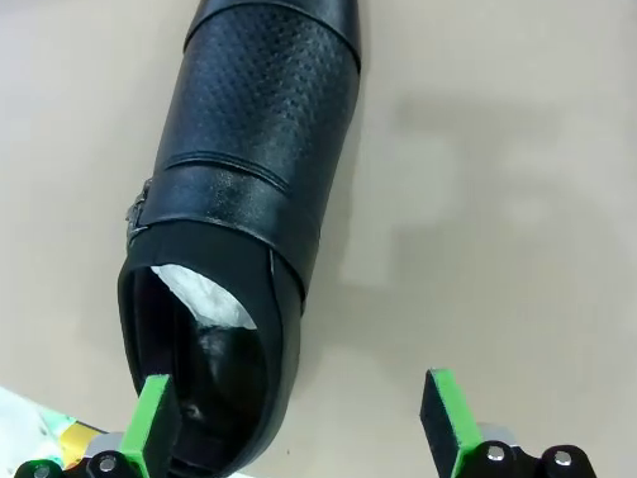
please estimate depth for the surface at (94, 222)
10.3 in

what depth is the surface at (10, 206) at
10.8 in

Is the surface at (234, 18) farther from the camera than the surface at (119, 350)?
no

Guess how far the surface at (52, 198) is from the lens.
10.4 in

